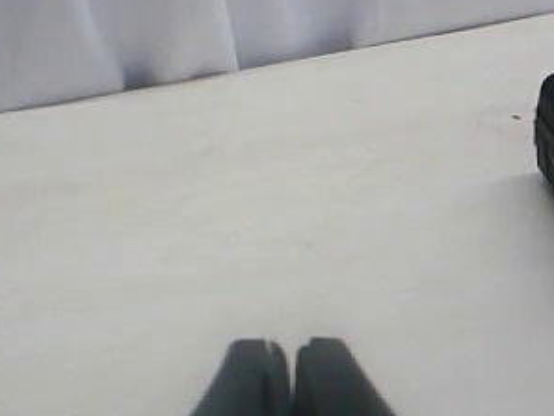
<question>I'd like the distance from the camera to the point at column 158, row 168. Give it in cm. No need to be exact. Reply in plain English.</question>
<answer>From the viewpoint of this photo, the point at column 158, row 168 is 57 centimeters away.</answer>
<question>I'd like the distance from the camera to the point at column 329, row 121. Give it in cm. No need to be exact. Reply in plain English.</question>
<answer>From the viewpoint of this photo, the point at column 329, row 121 is 59 centimeters away.</answer>
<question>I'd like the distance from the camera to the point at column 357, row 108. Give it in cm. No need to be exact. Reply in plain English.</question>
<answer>From the viewpoint of this photo, the point at column 357, row 108 is 60 centimeters away.</answer>
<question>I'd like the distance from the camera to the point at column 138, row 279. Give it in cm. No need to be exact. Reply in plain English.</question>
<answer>From the viewpoint of this photo, the point at column 138, row 279 is 47 centimeters away.</answer>
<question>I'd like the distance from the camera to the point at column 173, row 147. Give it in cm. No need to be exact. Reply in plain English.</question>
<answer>From the viewpoint of this photo, the point at column 173, row 147 is 59 centimeters away.</answer>
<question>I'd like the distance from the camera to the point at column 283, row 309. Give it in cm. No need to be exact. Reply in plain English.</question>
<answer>From the viewpoint of this photo, the point at column 283, row 309 is 44 centimeters away.</answer>
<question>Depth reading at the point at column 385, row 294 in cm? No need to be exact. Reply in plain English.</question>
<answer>From the lens, the point at column 385, row 294 is about 43 centimeters away.</answer>
